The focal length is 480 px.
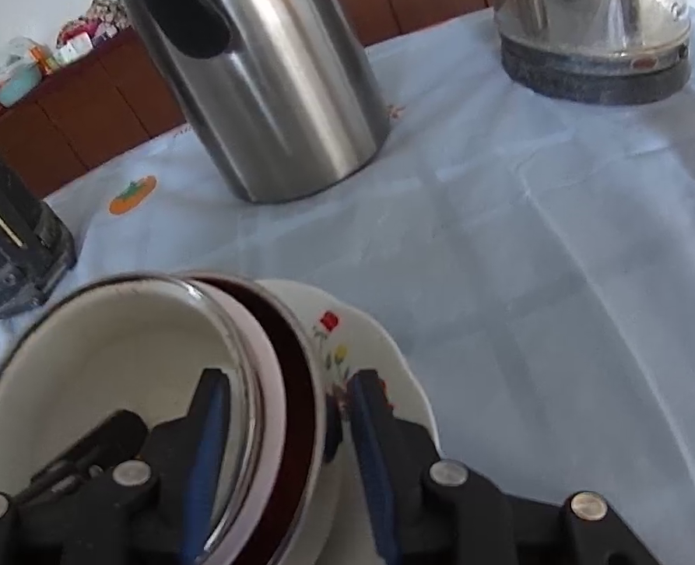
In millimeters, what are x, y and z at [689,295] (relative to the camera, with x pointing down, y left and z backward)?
(7, -151, -169)

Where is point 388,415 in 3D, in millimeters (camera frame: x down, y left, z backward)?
(29, -9, -102)

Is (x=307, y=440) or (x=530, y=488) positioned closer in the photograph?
(x=307, y=440)

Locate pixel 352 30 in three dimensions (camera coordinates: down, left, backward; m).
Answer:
(-0.163, -0.007, -0.280)

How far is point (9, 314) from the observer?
0.340 metres

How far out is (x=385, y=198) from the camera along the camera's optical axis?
0.277 m

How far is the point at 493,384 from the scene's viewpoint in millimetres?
182

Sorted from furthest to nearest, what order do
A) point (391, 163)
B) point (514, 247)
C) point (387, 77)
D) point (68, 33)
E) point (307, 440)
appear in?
point (68, 33) → point (387, 77) → point (391, 163) → point (514, 247) → point (307, 440)

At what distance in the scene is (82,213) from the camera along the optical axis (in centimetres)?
42.2

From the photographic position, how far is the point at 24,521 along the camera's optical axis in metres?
0.064

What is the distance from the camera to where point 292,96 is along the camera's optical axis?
265 millimetres

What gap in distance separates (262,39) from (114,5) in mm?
2207

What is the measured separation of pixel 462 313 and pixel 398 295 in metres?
0.034

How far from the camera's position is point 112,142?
1.980 metres

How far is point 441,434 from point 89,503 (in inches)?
5.45

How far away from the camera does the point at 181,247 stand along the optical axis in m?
0.318

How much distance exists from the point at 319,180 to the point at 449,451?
0.191 metres

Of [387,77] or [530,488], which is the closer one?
[530,488]

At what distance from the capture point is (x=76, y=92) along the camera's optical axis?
5.793 ft

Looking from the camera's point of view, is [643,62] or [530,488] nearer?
[530,488]

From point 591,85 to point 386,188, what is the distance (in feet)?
0.520

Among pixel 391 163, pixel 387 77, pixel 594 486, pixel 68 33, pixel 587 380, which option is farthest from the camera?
pixel 68 33

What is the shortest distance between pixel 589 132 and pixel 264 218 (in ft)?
0.711
